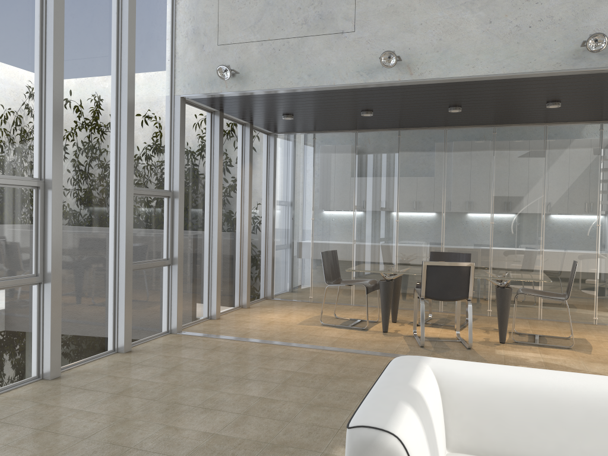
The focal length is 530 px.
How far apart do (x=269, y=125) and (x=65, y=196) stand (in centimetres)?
382

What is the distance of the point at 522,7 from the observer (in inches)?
186

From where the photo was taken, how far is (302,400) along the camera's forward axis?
3.91m

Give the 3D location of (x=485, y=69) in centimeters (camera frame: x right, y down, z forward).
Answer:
(167, -146, 484)

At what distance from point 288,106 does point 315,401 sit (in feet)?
12.2

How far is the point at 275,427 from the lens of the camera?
11.2 feet

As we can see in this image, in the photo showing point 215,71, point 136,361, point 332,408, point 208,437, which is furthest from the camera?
point 215,71

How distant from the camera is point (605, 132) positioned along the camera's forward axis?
6933mm

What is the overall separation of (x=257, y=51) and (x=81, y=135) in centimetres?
205

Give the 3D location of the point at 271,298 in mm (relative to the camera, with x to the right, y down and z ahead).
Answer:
(-536, 1154, 8562)

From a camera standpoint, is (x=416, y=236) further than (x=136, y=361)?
Yes

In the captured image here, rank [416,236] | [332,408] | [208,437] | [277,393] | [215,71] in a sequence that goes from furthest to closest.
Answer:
[416,236]
[215,71]
[277,393]
[332,408]
[208,437]

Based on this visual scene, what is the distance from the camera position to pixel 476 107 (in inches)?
245

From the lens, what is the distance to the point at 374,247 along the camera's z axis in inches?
315

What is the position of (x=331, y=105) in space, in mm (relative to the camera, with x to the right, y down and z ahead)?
(322, -1463, 6281)

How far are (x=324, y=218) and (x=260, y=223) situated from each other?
1023 mm

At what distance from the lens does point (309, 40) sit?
17.7 feet

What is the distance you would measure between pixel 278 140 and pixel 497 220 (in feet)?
11.7

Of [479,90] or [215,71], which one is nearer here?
[479,90]

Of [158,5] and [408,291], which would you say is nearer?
[158,5]

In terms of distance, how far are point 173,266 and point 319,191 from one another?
3025 mm

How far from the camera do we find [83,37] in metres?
4.66

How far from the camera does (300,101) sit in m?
6.09
